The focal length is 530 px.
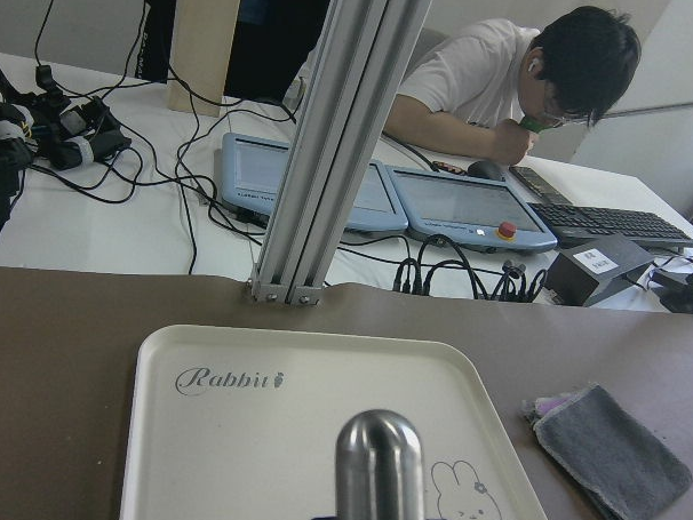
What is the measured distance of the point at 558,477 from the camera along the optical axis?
459mm

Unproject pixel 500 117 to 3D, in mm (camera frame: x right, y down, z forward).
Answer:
(362, -337, 1259)

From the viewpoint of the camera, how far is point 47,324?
41.7 cm

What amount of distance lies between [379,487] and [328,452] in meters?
0.30

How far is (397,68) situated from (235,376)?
27.3cm

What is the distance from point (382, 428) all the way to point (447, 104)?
1.13 m

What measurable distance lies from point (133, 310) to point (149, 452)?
137 millimetres

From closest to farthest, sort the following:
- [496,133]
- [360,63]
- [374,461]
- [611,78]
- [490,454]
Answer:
[374,461] → [360,63] → [490,454] → [611,78] → [496,133]

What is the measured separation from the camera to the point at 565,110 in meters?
1.13

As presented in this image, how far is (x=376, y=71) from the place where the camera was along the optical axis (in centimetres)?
39.4

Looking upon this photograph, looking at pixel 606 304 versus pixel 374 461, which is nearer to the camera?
pixel 374 461

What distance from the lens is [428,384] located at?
19.51 inches

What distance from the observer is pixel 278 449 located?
15.53 inches

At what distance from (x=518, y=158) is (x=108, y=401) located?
1122 millimetres

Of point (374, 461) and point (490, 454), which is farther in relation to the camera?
point (490, 454)

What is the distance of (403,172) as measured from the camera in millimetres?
1019

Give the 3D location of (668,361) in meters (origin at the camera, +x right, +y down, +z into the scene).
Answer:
(0.396, 0.125, 0.653)

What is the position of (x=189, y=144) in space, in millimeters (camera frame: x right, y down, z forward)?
(-260, -191, 880)

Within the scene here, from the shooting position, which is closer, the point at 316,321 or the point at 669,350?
the point at 316,321

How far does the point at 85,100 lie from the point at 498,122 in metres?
0.88

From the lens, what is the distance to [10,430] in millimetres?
345

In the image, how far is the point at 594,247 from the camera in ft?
3.06

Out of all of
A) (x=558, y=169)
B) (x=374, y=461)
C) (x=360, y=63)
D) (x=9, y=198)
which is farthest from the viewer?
(x=558, y=169)
